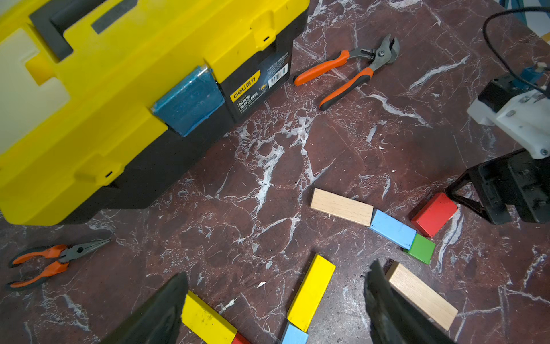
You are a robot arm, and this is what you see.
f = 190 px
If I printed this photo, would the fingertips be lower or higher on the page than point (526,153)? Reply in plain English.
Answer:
In the photo, the fingertips appear lower than point (526,153).
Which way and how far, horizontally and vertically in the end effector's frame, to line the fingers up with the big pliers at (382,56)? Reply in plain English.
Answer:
The alignment correction needed for the big pliers at (382,56) in gripper coordinates is 7.6 inches right and 4.1 inches up.
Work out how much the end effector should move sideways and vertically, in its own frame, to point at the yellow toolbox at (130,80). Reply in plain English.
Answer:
The alignment correction needed for the yellow toolbox at (130,80) in the gripper's frame is 4.6 inches left and 3.1 inches up.
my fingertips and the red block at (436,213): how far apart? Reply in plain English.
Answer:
The separation between the fingertips and the red block at (436,213) measures 11.9 inches.
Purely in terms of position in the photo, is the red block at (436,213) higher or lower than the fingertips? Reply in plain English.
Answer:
The red block at (436,213) is higher in the photo.
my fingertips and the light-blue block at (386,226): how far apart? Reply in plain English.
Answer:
The separation between the fingertips and the light-blue block at (386,226) measures 9.8 inches.
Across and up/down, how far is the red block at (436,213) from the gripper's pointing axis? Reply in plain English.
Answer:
In the end effector's frame, pointing the fingers straight at the red block at (436,213) calls for a shift of 9.4 inches right and 3.6 inches down.
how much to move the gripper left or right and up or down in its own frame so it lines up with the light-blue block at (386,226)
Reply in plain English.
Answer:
The sideways and vertical offset from the gripper's axis to the light-blue block at (386,226) is 6.5 inches right and 4.2 inches down.
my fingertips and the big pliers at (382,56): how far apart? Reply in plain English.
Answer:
The separation between the fingertips and the big pliers at (382,56) measures 15.5 inches.
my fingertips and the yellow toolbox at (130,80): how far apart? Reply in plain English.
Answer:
The separation between the fingertips and the yellow toolbox at (130,80) measures 6.9 inches.
